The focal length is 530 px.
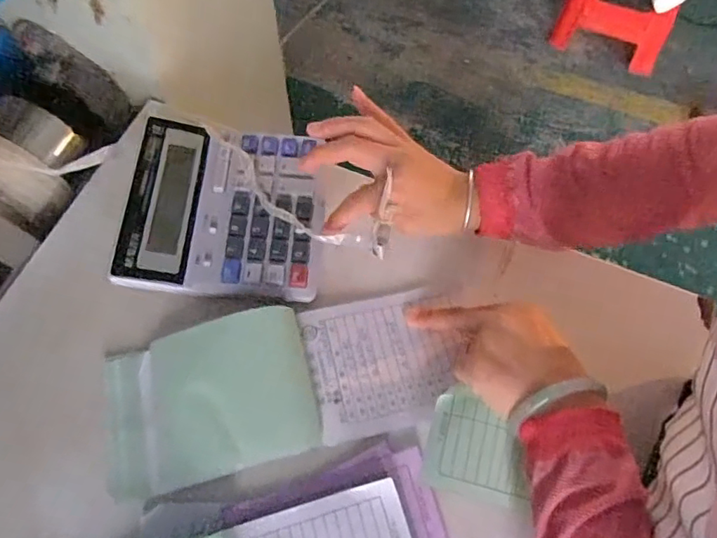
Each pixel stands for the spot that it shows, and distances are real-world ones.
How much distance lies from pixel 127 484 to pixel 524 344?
0.294 metres

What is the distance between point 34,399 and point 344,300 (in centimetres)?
24.1

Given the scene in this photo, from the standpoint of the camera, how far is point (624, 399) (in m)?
0.424

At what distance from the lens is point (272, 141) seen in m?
0.483

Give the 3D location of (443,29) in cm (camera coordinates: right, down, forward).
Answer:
(28.5, -80.6, 179.7)

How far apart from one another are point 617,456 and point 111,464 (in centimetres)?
34.0

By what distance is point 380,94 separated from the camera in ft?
5.493

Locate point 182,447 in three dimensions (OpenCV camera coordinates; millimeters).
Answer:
(-125, 126, 379)

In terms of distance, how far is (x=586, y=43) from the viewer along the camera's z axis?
1744 millimetres

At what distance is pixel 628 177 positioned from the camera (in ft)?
1.280

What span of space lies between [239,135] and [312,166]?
3.60 inches

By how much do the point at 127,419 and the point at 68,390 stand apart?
0.049 metres

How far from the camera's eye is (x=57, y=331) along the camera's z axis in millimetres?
406

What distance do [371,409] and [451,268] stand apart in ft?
0.441

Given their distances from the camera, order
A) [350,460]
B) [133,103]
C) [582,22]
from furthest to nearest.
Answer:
[582,22]
[133,103]
[350,460]

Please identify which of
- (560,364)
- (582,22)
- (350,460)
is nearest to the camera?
(560,364)

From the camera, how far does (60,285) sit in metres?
0.408

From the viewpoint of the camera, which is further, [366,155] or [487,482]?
[366,155]

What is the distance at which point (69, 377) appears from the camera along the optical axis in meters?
0.404

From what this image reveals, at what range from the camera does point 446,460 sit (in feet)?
1.184

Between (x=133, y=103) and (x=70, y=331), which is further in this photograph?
(x=133, y=103)

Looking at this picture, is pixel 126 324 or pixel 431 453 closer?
pixel 431 453

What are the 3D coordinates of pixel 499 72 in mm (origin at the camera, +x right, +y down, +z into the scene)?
(449, -624, 1701)
